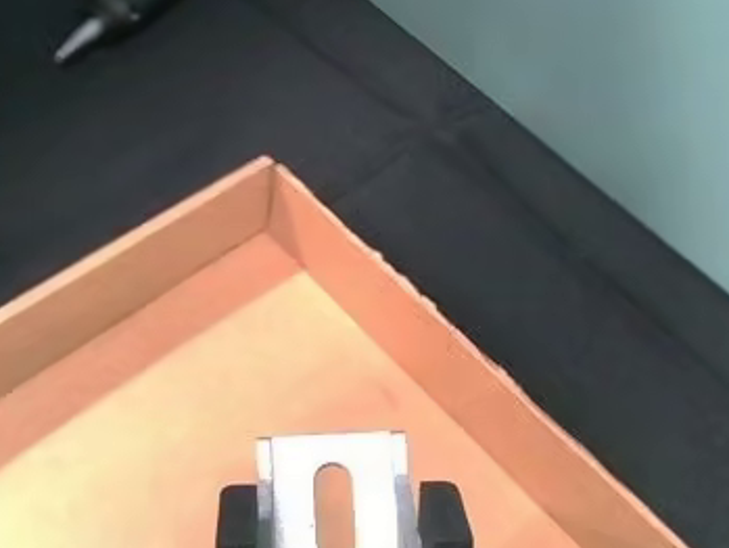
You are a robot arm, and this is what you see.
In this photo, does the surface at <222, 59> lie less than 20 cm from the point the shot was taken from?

nope

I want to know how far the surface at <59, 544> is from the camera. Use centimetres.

approx. 25.0 cm

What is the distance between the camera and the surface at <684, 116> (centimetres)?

approx. 62.4 cm

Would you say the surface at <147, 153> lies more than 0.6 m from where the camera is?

nope

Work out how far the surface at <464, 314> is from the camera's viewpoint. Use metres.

approx. 0.325 m

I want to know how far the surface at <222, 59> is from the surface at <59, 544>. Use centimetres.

approx. 22.6 cm

